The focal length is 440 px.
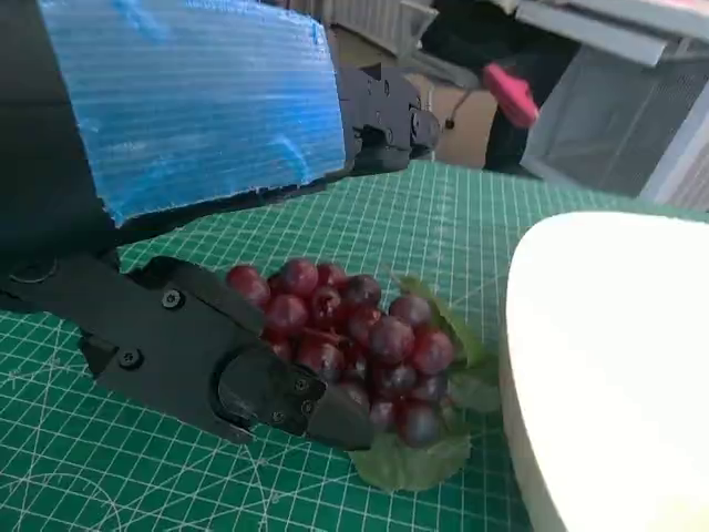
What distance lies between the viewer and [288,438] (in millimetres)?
196

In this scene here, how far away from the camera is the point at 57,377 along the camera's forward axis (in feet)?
0.681

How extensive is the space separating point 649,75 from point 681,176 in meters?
0.322

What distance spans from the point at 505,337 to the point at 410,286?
51mm

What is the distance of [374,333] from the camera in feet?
0.587

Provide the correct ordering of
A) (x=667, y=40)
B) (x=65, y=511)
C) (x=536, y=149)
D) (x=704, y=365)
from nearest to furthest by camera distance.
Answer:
(x=65, y=511) < (x=704, y=365) < (x=667, y=40) < (x=536, y=149)

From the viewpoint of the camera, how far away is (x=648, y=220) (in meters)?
0.244

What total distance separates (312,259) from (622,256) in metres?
0.188

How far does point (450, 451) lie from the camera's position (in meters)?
0.189

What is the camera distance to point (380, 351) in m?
0.177

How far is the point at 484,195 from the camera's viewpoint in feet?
1.260

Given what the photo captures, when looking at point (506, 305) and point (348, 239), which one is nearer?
point (506, 305)

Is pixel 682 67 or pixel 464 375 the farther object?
pixel 682 67

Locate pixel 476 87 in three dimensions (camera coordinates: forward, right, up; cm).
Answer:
(159.6, 45.7, 67.1)

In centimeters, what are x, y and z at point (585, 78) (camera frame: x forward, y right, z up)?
(142.6, 77.0, 63.2)

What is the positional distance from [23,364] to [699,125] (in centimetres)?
158.6

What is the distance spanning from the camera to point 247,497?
6.93 inches

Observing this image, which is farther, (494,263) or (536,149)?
(536,149)

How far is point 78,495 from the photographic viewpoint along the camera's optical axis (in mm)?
170

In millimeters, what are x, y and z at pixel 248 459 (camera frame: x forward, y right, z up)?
(188, -45, -83)

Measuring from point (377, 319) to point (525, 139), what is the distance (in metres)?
1.594

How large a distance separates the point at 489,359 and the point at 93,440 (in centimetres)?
18.2

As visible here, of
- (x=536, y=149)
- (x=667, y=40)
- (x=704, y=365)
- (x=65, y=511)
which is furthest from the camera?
(x=536, y=149)
